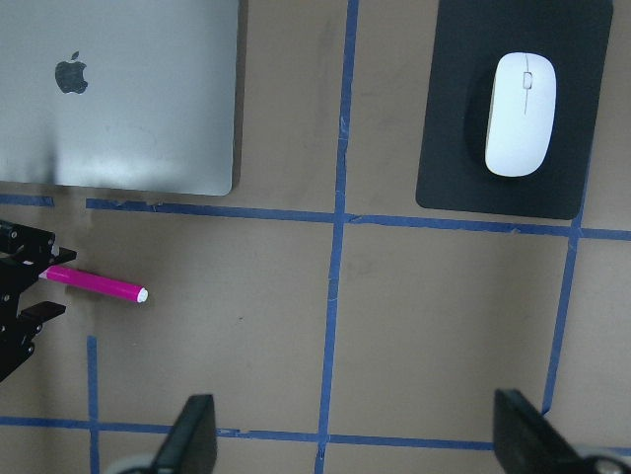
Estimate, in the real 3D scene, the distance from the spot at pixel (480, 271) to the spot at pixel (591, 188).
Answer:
0.135 m
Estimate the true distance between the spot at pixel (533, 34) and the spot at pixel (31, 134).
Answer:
0.484 m
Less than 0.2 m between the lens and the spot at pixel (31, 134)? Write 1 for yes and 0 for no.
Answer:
0
